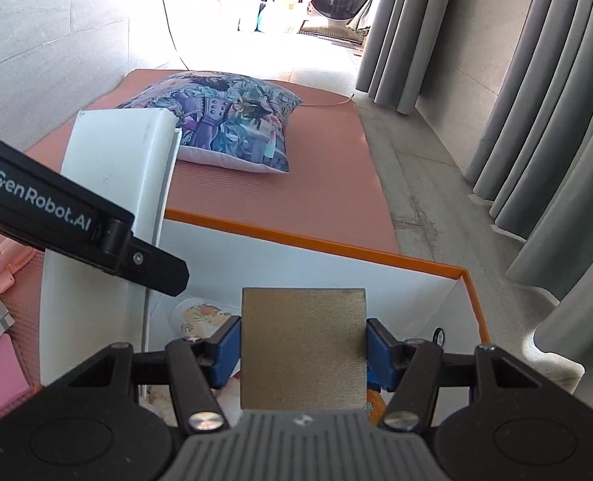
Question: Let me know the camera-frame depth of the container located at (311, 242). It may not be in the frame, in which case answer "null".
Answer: 27.1 cm

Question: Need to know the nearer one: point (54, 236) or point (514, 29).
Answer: point (54, 236)

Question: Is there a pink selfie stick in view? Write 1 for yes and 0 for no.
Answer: 0

